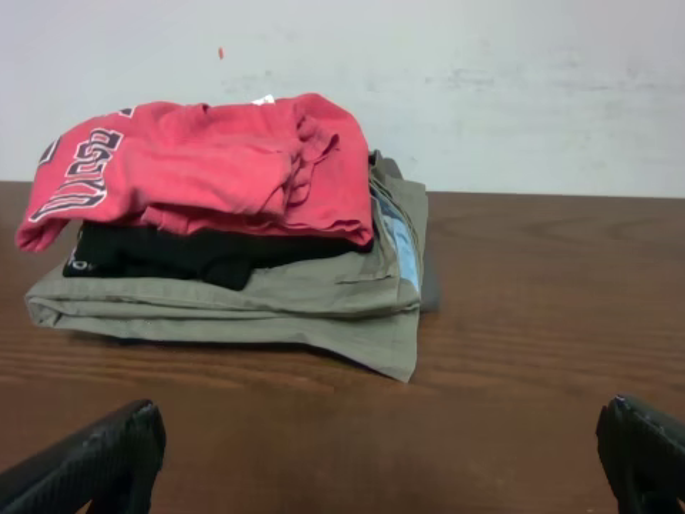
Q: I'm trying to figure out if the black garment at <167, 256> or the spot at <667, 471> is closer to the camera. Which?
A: In the comparison between the black garment at <167, 256> and the spot at <667, 471>, the closer to the camera is the spot at <667, 471>.
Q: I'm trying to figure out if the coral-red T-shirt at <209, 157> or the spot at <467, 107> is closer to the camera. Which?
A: In the comparison between the coral-red T-shirt at <209, 157> and the spot at <467, 107>, the closer to the camera is the coral-red T-shirt at <209, 157>.
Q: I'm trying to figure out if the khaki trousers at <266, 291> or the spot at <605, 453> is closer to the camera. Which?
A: In the comparison between the khaki trousers at <266, 291> and the spot at <605, 453>, the closer to the camera is the spot at <605, 453>.
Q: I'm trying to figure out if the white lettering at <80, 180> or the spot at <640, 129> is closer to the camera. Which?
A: In the comparison between the white lettering at <80, 180> and the spot at <640, 129>, the closer to the camera is the white lettering at <80, 180>.
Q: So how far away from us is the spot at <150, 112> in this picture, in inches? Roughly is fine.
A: The camera sees the spot at <150, 112> at a depth of 16 in.
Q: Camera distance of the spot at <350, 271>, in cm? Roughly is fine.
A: Measured from the camera, the spot at <350, 271> is 36 cm away.
